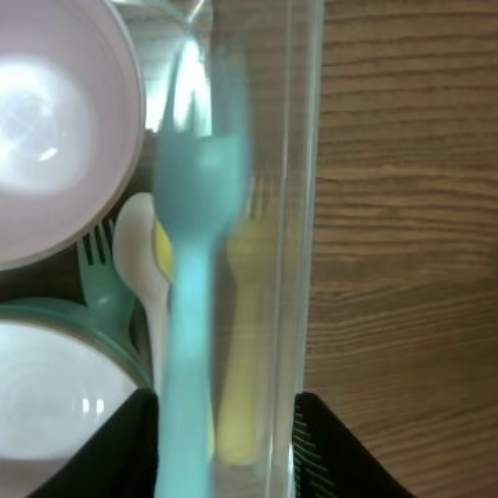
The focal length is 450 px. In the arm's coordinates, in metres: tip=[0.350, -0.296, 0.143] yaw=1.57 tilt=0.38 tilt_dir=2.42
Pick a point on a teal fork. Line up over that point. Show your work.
Teal fork: at (108, 295)
Going straight down, the gripper lands at: (157, 270)
Gap right in the image ≈ -0.025 m
Gap up in the image ≈ -0.014 m
Image right, in the arm's axes = (cos(yaw), sin(yaw)) = (cos(1.57), sin(1.57)) = (0.001, 1.000)
Image up, in the arm's axes = (-sin(yaw), cos(yaw)) = (-1.000, 0.001)
Move = gap right · image right + gap up · image up = -0.025 · (0.001, 1.000) + (-0.014) · (-1.000, 0.001) = (0.014, -0.025) m
Target = tip + move = (0.350, -0.296) + (0.014, -0.025) = (0.364, -0.321) m
Length of the move = √(0.014² + (-0.025)²) = 0.029 m
Lined up to begin with (within 0.02 m)? 0.029 ≥ 0.02, so no
